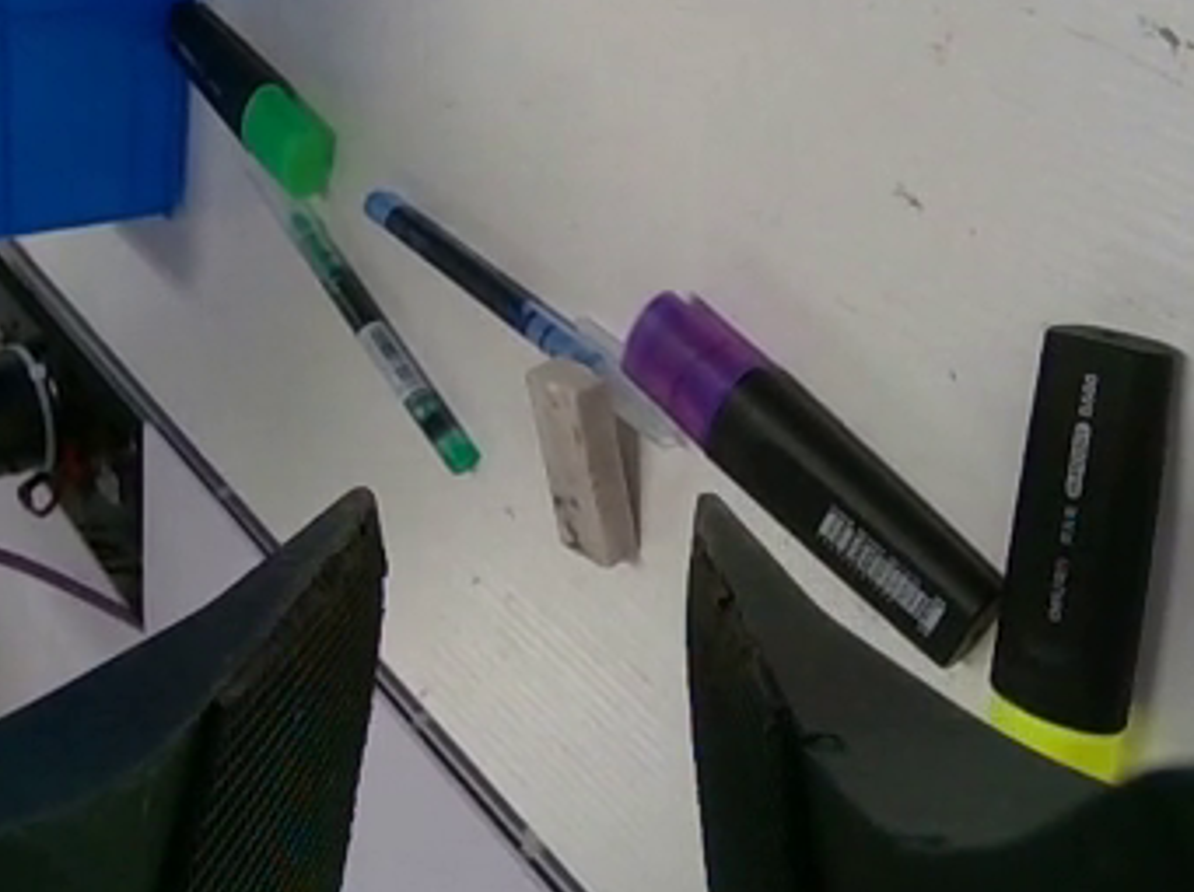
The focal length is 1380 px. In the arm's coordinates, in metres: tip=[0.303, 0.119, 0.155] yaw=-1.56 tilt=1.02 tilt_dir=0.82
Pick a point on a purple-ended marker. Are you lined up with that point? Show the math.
Purple-ended marker: at (803, 470)
Spot straight below the gripper: (1182, 331)
Error right in the picture ≈ -0.074 m
Error up in the picture ≈ -0.042 m
Picture right, in the arm's axes = (cos(yaw), sin(yaw)) = (cos(-1.56), sin(-1.56)) = (0.011, -1.000)
Picture up, in the arm's axes = (-sin(yaw), cos(yaw)) = (1.000, 0.011)
Move = error right × picture right + error up × picture up = -0.074 × (0.011, -1.000) + (-0.042) × (1.000, 0.011) = (-0.043, 0.074) m
Target = tip + move = (0.303, 0.119) + (-0.043, 0.074) = (0.260, 0.193) m
Length of the move = √((-0.043)² + 0.074²) = 0.086 m
Lined up (within 0.02 m)? 0.086 ≥ 0.02, so no
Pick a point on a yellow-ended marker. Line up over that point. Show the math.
Yellow-ended marker: at (1080, 536)
Spot straight below the gripper: (1182, 331)
Error right in the picture ≈ -0.009 m
Error up in the picture ≈ -0.038 m
Picture right, in the arm's axes = (cos(yaw), sin(yaw)) = (cos(-1.56), sin(-1.56)) = (0.011, -1.000)
Picture up, in the arm's axes = (-sin(yaw), cos(yaw)) = (1.000, 0.011)
Move = error right × picture right + error up × picture up = -0.009 × (0.011, -1.000) + (-0.038) × (1.000, 0.011) = (-0.038, 0.009) m
Target = tip + move = (0.303, 0.119) + (-0.038, 0.009) = (0.265, 0.128) m
Length of the move = √((-0.038)² + 0.009²) = 0.039 m
Lined up already (within 0.02 m)? 0.039 ≥ 0.02, so no
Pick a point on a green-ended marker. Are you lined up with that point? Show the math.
Green-ended marker: at (250, 113)
Spot straight below the gripper: (1182, 331)
Error right in the picture ≈ -0.316 m
Error up in the picture ≈ 0.018 m
Picture right, in the arm's axes = (cos(yaw), sin(yaw)) = (cos(-1.56), sin(-1.56)) = (0.011, -1.000)
Picture up, in the arm's axes = (-sin(yaw), cos(yaw)) = (1.000, 0.011)
Move = error right × picture right + error up × picture up = -0.316 × (0.011, -1.000) + 0.018 × (1.000, 0.011) = (0.015, 0.316) m
Target = tip + move = (0.303, 0.119) + (0.015, 0.316) = (0.318, 0.435) m
Length of the move = √(0.015² + 0.316²) = 0.316 m
Lined up (within 0.02 m)? 0.316 ≥ 0.02, so no
